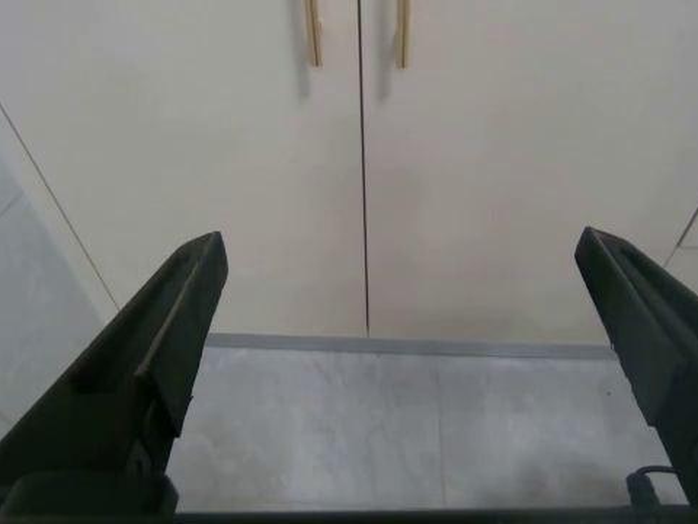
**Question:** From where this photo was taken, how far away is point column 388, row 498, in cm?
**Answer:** 71.0 cm.

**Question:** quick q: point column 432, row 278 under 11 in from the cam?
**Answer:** No.

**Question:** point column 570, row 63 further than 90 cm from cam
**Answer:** No.

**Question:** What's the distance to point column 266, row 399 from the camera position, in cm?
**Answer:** 84.2 cm.

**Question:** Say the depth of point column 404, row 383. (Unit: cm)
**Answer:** 84.9 cm.

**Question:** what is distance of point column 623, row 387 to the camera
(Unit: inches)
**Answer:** 32.0 in.

